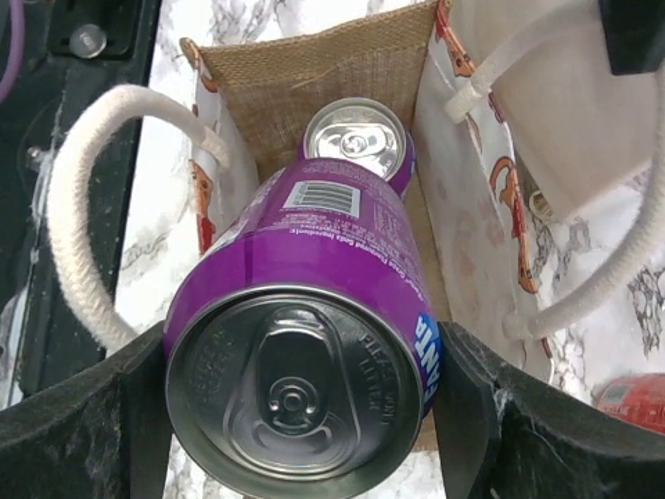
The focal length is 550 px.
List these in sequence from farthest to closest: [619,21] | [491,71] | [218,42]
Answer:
[218,42] > [491,71] > [619,21]

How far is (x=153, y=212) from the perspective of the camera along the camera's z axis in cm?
40.9

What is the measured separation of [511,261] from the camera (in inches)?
9.65

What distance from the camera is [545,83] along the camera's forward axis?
25.2 cm

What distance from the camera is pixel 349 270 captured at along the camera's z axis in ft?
0.36

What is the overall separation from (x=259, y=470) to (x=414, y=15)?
226 mm

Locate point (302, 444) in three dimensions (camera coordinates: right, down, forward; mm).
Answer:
(-6, 41, 114)

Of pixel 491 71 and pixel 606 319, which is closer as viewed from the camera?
pixel 491 71

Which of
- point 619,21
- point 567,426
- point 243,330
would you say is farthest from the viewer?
point 619,21

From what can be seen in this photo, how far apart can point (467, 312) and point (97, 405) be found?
272 mm

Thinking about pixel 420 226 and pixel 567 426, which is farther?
pixel 420 226

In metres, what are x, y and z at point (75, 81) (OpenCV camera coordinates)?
(-0.206, -0.135, 0.437)

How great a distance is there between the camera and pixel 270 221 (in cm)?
12.3

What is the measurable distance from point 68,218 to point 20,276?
30.7 cm

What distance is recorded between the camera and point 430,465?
357mm

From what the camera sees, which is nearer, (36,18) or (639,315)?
(639,315)

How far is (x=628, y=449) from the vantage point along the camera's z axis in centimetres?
6.2

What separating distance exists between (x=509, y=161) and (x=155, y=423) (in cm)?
19.4

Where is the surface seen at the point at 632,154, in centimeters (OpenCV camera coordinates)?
(12.1, -3.8, 22.0)

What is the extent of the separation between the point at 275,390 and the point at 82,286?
0.224ft

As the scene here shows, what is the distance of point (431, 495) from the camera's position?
1.156 feet

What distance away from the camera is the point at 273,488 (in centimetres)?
11.8
